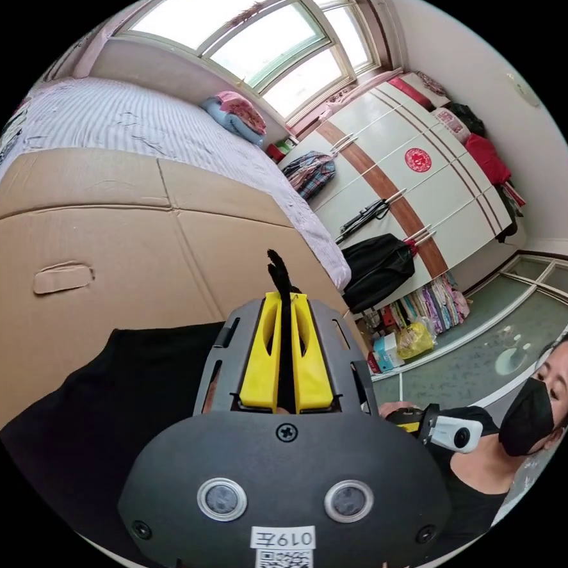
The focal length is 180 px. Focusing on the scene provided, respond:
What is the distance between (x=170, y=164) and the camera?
0.573 m

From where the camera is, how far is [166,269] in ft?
1.221

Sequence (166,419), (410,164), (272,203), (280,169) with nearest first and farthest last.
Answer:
(166,419)
(272,203)
(410,164)
(280,169)

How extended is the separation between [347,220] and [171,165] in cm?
279.9

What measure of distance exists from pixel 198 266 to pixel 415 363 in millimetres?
3143

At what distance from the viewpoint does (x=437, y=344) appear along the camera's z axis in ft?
7.116

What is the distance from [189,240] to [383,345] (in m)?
3.104

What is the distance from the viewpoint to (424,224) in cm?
220.3

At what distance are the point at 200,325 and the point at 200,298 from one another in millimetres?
72

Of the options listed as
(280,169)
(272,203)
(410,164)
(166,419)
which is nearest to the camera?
(166,419)

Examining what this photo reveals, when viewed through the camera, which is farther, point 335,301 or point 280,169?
point 280,169

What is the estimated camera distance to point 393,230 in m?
2.486

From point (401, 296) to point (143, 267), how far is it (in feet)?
10.309

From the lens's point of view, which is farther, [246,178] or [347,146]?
[347,146]

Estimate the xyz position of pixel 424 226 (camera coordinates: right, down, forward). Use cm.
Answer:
(214.6, -90.8, 220.7)

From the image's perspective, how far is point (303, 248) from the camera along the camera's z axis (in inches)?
44.04

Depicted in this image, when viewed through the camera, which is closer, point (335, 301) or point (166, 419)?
point (166, 419)

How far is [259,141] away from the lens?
2259 mm

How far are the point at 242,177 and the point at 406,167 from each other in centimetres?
270.4

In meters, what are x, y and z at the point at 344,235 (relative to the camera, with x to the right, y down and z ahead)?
(1.019, -0.811, 2.878)

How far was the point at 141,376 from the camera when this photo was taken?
0.724 ft

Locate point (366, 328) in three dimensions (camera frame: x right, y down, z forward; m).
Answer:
(1.553, 0.809, 3.109)

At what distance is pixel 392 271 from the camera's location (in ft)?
7.903
